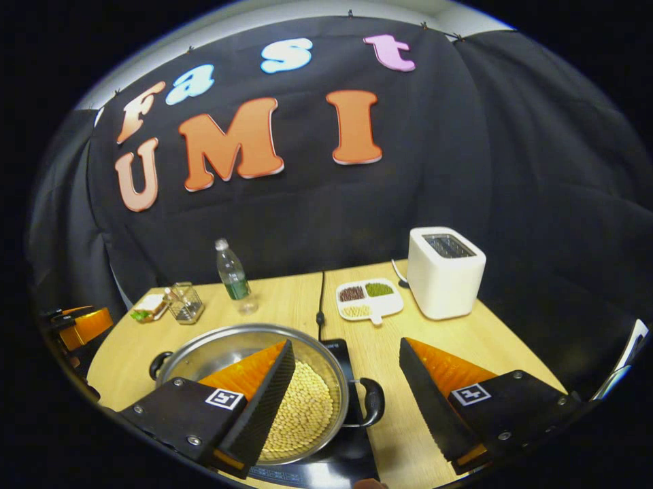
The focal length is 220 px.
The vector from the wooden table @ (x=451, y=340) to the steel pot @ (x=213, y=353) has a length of 45.1 centimeters.
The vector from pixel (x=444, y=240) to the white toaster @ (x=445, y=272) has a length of 14.8 centimeters.
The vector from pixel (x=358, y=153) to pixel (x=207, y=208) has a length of 56.7 centimeters.
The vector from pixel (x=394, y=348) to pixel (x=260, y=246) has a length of 58.6 centimeters.
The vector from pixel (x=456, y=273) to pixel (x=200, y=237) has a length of 82.5 centimeters.
